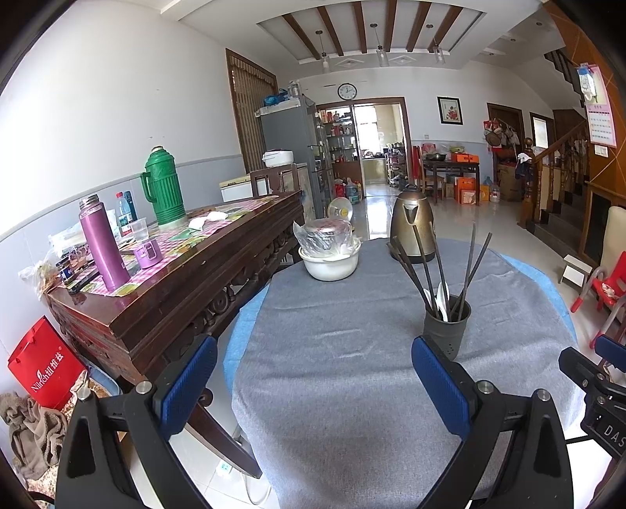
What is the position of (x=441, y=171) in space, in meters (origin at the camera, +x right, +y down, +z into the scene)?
(2.295, -1.722, 3.566)

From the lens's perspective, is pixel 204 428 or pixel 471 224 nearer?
pixel 204 428

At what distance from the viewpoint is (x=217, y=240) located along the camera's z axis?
1.703 feet

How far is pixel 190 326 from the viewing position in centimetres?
43.4

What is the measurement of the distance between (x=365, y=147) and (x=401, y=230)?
4.395 metres

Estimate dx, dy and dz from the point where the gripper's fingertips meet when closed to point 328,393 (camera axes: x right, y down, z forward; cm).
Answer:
(2.7, 16.4, 21.5)

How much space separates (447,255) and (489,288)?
216mm

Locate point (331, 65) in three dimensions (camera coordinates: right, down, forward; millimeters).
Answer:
(348, -3575, 3099)

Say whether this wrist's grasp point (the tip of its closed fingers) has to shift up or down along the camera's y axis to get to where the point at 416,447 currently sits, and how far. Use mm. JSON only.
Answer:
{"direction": "down", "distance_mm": 203}

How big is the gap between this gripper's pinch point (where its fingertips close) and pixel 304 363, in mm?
314

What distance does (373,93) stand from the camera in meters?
3.488

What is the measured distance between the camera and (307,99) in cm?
262.0

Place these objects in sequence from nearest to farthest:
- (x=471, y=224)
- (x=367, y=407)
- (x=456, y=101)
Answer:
(x=367, y=407) < (x=471, y=224) < (x=456, y=101)

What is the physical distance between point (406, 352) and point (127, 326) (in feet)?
1.561

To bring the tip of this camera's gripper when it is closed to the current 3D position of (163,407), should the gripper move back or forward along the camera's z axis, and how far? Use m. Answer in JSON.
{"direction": "back", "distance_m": 0.071}

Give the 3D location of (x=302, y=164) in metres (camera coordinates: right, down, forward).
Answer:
(-0.108, -1.125, 2.436)

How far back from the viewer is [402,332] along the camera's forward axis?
441mm

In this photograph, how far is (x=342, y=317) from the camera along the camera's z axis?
516 millimetres

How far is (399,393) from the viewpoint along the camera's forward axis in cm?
31.8

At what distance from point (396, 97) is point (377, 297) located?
452.7cm

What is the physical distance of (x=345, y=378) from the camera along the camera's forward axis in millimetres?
368

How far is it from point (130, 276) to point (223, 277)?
0.741 ft

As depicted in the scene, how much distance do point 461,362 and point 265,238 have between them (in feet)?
2.105

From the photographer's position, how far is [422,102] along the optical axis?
10.896 ft

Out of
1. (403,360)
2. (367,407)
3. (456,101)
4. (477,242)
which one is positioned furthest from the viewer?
(456,101)

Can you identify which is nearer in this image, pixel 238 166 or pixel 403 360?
pixel 403 360

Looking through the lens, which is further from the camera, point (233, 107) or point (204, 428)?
point (233, 107)
